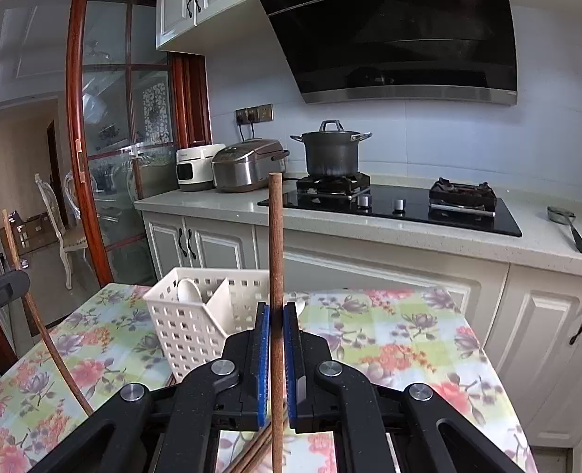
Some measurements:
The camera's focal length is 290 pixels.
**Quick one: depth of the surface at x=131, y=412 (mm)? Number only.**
53

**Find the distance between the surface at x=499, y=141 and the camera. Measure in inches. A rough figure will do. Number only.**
34

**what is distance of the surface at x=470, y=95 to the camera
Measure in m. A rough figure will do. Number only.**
0.81

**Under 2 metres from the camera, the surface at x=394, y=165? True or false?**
True

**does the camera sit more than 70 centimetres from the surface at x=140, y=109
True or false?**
True

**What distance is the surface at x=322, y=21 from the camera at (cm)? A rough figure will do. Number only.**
85

